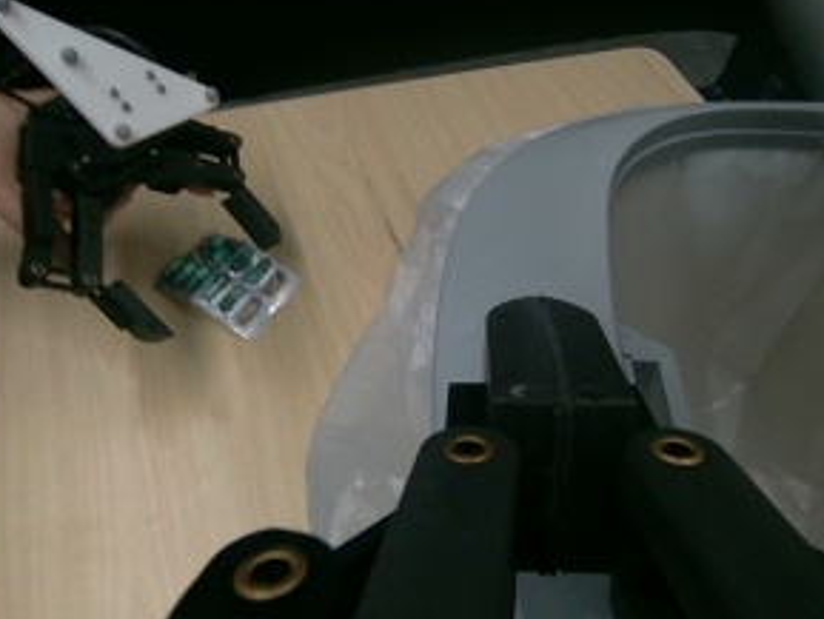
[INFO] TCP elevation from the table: 25.3 centimetres
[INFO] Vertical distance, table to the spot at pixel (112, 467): 0.0 centimetres
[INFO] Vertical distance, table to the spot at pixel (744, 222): 21.4 centimetres
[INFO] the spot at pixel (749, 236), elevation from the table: 20.9 centimetres
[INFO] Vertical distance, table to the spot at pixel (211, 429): 0.0 centimetres
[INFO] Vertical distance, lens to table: 34.8 centimetres
